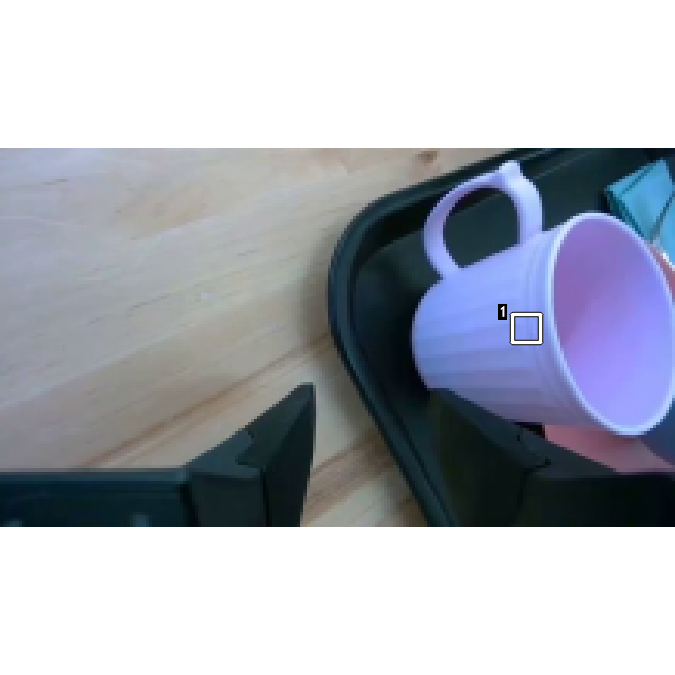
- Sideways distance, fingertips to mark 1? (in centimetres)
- 5.5 cm to the right
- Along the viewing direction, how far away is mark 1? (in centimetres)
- roughly 11.8 cm
